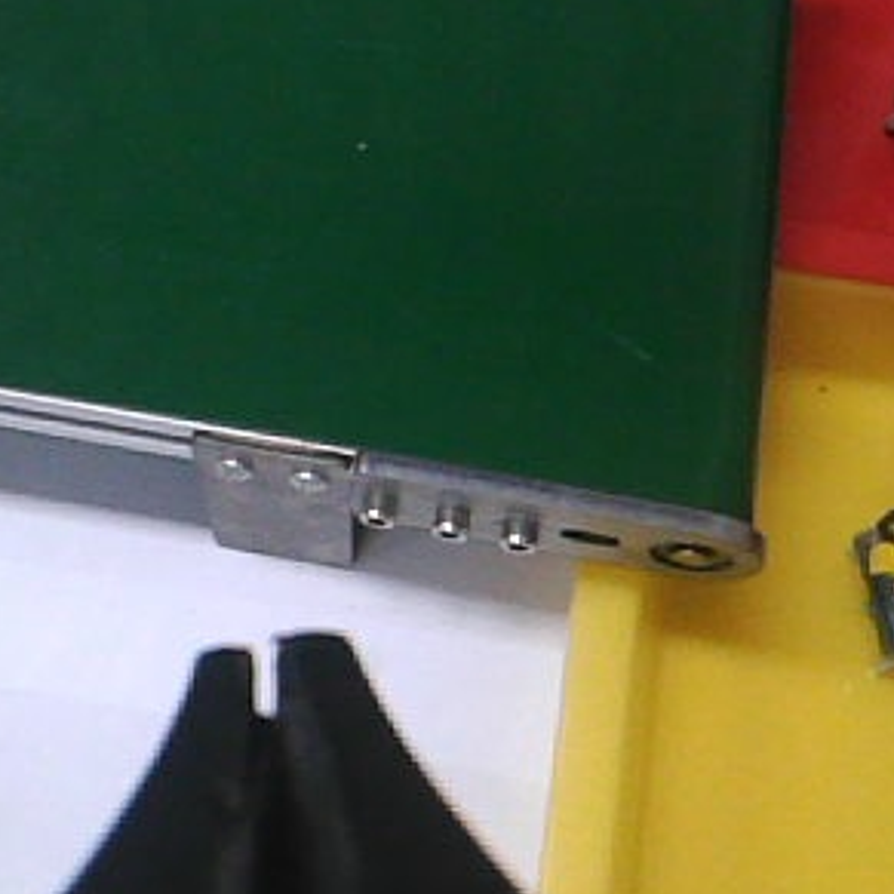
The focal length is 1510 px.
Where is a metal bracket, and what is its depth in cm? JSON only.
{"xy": [274, 493], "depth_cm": 32.2}
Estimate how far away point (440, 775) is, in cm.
34.5
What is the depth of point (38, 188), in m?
0.328
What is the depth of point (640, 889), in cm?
32.9
